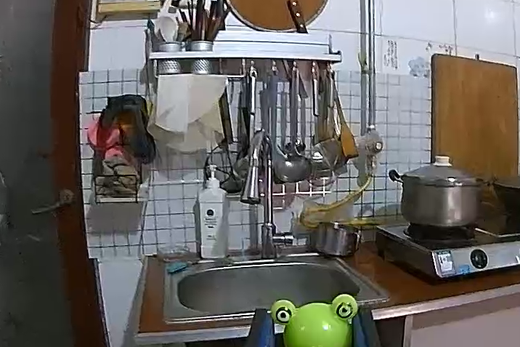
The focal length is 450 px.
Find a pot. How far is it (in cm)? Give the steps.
Location: (441, 197)
Endpoints: (400, 207), (480, 182)
Span in pixels = √((480 - 400)² + (207 - 182)²) = 84 px
Physical span ≈ 24.4 cm
Distance = focal length · physical span / span in pixels = 450 · 24.4 / 84 = 130.7 cm
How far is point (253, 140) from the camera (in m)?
1.33
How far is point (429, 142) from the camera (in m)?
1.59
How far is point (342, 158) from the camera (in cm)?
143.9
